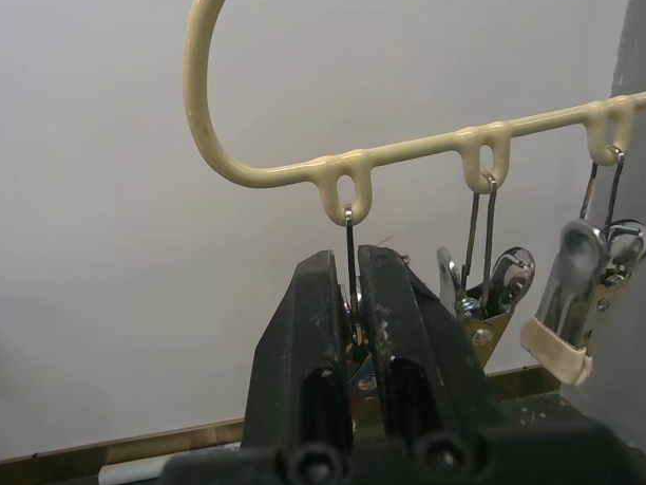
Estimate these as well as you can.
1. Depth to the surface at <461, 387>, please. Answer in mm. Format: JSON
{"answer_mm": 64}
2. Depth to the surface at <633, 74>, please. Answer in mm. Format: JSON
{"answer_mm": 709}
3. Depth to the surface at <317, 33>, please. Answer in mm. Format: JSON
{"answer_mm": 659}
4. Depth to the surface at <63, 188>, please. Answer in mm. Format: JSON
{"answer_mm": 696}
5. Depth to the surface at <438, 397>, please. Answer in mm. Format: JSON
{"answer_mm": 61}
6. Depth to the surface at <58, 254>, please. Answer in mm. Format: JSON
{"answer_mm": 732}
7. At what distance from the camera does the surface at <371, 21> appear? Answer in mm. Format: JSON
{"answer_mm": 662}
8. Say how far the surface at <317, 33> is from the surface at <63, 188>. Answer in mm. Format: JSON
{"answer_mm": 491}
